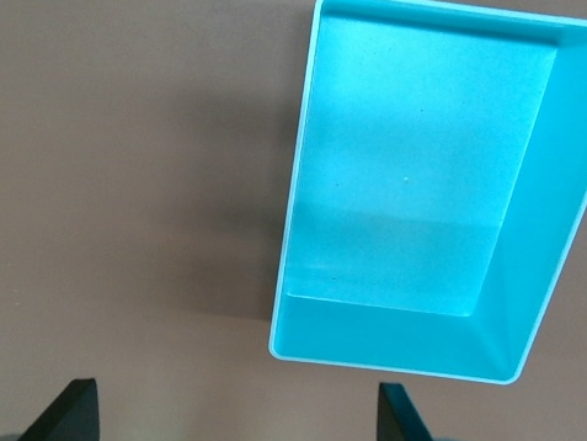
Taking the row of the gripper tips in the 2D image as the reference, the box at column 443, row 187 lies above it.
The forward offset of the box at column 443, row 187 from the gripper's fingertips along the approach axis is 13 inches.
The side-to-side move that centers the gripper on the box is 7 inches right.
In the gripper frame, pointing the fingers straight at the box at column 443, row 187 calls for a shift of 7 inches right and 2 inches up.
